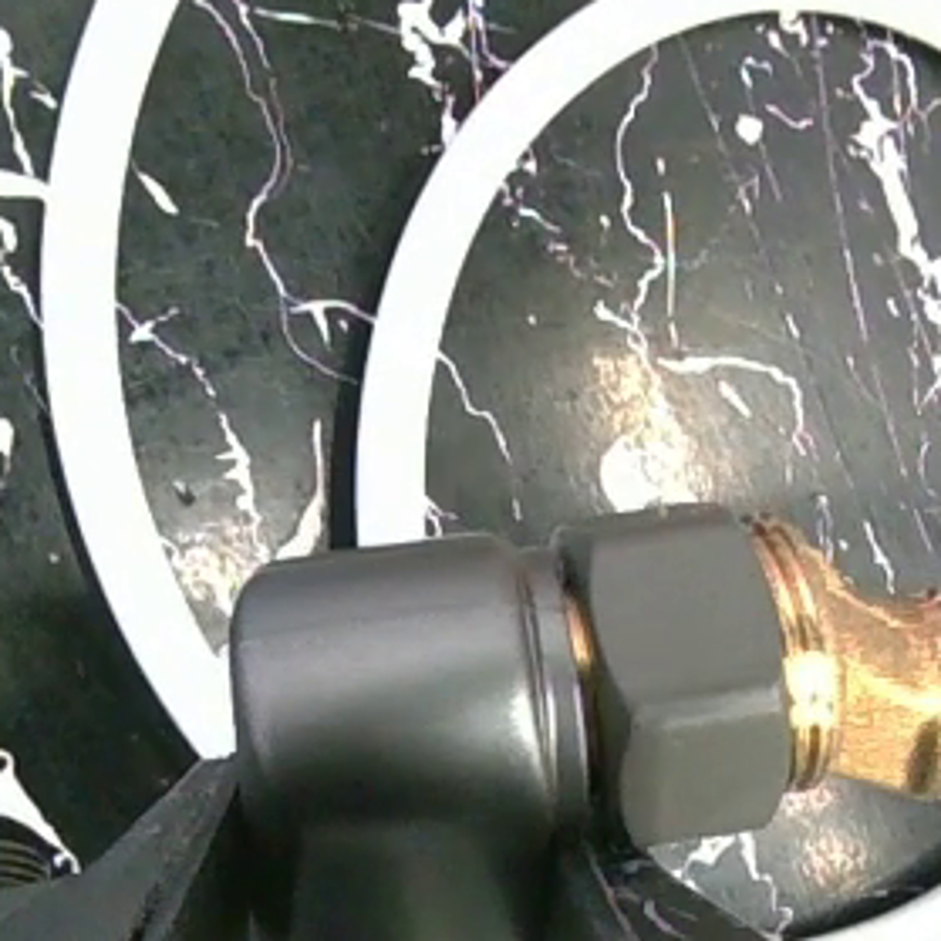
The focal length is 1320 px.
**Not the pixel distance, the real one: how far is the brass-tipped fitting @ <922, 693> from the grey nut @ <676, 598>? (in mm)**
26 mm

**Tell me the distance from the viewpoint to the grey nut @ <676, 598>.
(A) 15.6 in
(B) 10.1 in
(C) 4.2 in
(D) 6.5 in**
(C) 4.2 in

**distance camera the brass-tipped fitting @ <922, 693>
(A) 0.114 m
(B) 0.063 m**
(A) 0.114 m

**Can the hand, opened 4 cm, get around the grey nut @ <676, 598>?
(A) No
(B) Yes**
(B) Yes

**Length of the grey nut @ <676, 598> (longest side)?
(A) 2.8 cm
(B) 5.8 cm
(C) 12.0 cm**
(A) 2.8 cm

